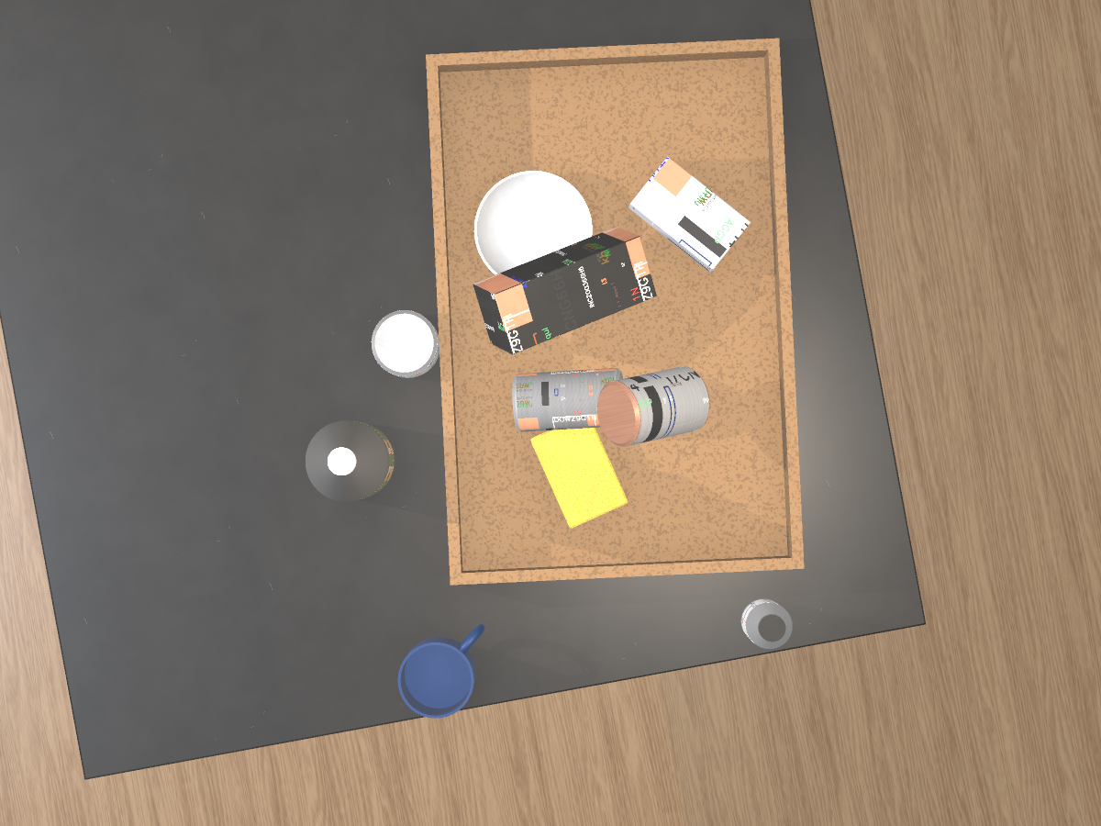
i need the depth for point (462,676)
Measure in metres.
4.00

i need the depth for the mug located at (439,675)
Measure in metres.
4.00

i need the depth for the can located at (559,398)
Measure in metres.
3.92

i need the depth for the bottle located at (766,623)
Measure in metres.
3.85

